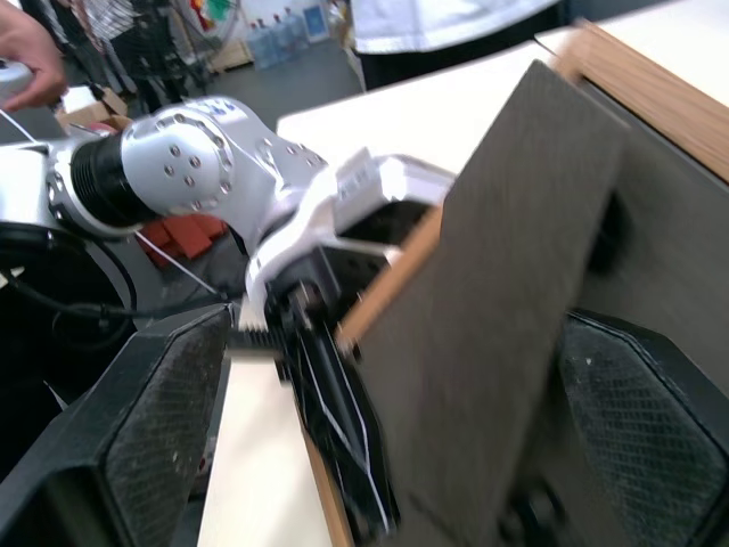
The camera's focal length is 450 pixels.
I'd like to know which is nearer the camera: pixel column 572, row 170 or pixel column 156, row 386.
Pixel column 156, row 386.
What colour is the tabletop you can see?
The tabletop is white.
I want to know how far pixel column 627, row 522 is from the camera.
About 74 mm.
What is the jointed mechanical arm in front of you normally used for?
It is normally used for moving and handling objects.
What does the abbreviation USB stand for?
Universal Serial Bus
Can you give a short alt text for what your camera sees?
A robot arm reaches over a table beside a wood-edged frame with a flat panel sticking up from its back.
